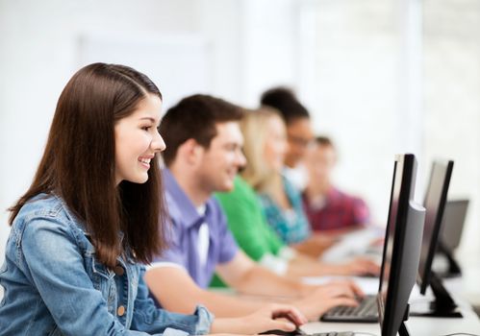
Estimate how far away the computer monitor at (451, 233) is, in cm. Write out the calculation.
Edges: (456, 200), (447, 277)
True size ≈ 22.5 cm
Size in the image = √((456 − 447)² + (277 − 200)²) = 78 px
Focal length ≈ 1210 px
Distance from the camera = focal length × true size ÷ size in the image = 1210 × 22.5 ÷ 78 = 349.0 cm
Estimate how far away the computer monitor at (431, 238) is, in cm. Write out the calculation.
Edges: (434, 161), (441, 316)
True size ≈ 34.6 cm
Size in the image = √((441 − 434)² + (316 − 161)²) = 155 px
Distance from the camera = focal length × true size ÷ size in the image = 1210 × 34.6 ÷ 155 = 270.1 cm
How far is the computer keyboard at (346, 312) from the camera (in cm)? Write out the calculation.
Edges: (321, 316), (378, 315)
True size ≈ 12.9 cm
Size in the image = √((378 − 321)² + (316 − 315)²) = 57 px
Distance from the camera = focal length × true size ÷ size in the image = 1210 × 12.9 ÷ 57 = 273.8 cm
